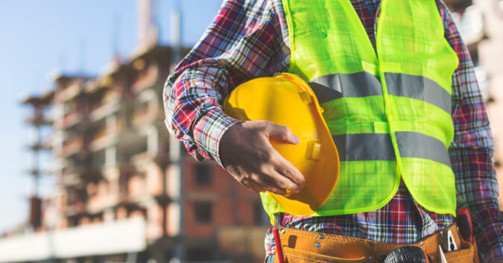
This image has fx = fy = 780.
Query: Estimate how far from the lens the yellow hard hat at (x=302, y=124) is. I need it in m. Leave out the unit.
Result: 1.343
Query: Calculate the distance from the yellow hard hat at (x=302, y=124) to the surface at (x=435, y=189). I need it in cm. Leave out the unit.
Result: 31.7
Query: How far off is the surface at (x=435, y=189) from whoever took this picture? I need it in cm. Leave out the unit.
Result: 147.6
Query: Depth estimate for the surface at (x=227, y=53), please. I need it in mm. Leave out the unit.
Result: 1543
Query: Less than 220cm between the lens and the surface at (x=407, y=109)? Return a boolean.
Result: true
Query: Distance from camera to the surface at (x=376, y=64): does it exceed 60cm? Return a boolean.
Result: true
